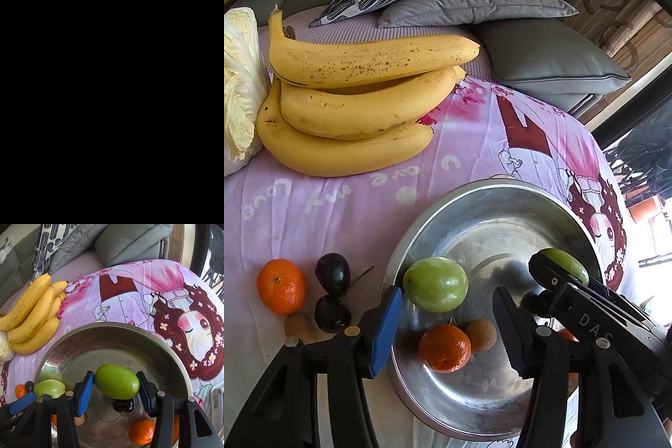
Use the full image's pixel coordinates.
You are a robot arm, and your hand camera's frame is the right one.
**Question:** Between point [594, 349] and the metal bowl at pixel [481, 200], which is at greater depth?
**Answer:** The metal bowl at pixel [481, 200].

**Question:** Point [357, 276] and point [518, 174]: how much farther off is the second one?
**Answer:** 3.4 inches.

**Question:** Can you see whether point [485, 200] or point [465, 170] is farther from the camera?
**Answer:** Point [465, 170].

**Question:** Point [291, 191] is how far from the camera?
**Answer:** 5.9 inches.

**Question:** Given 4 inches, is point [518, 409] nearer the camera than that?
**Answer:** No.

